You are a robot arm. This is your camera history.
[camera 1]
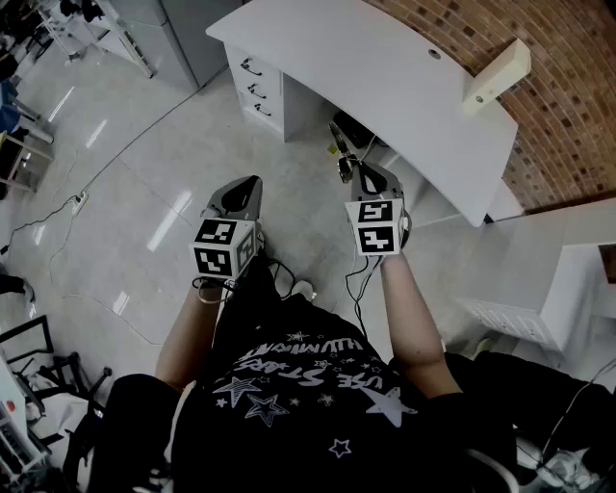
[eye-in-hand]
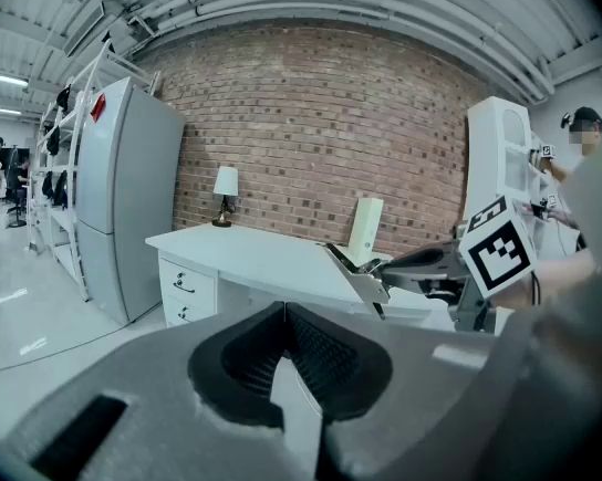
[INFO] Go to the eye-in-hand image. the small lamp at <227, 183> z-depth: 36 inches
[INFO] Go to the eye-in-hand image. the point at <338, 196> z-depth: 41 inches
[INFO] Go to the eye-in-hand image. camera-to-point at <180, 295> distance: 25 inches
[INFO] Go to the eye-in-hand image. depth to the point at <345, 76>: 32 inches
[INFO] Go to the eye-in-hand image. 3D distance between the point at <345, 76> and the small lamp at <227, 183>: 43 inches
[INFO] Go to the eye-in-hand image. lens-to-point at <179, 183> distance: 42 inches
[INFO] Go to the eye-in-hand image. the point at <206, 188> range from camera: 42 inches
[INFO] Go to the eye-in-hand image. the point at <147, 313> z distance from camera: 37 inches
